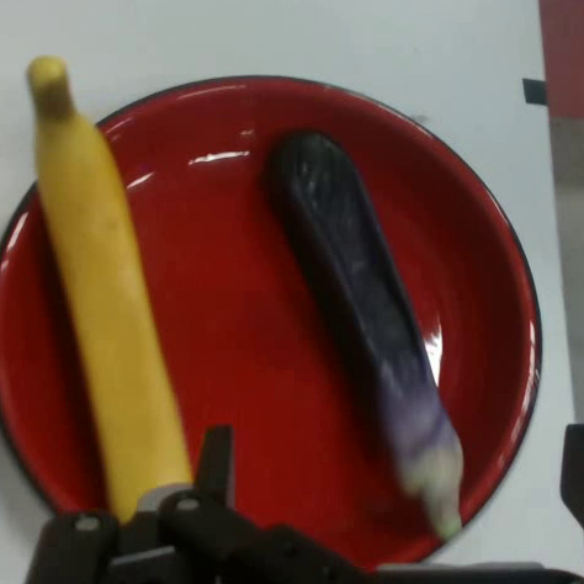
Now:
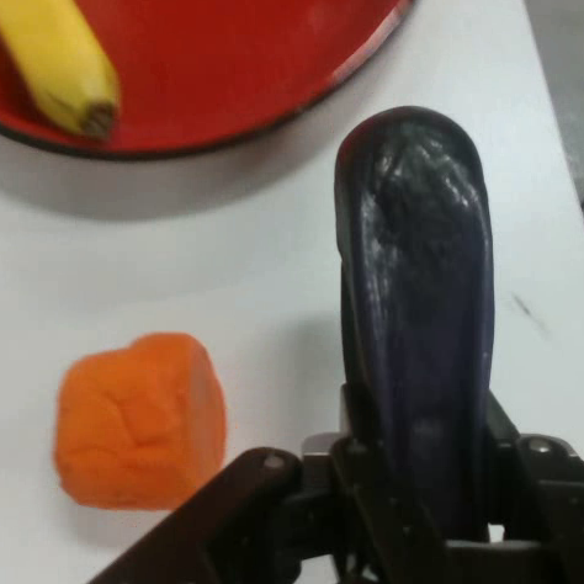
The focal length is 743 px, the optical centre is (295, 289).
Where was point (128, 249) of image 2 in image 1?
out of view
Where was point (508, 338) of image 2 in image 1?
out of view
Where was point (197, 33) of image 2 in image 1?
[299, 426]
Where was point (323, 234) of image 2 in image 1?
out of view
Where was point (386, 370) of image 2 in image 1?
out of view
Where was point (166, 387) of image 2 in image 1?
out of view
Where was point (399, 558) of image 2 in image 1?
on the gripper
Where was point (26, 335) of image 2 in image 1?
out of view
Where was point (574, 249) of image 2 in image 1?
out of view
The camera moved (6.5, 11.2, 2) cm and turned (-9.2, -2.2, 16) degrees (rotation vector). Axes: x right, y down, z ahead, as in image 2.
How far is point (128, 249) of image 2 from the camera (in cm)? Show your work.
Same point in image 1: out of view, so can't triangulate
Estimated depth ≈ 30.4 cm
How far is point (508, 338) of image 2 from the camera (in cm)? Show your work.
Same point in image 1: out of view, so can't triangulate
Estimated depth ≈ 29.2 cm
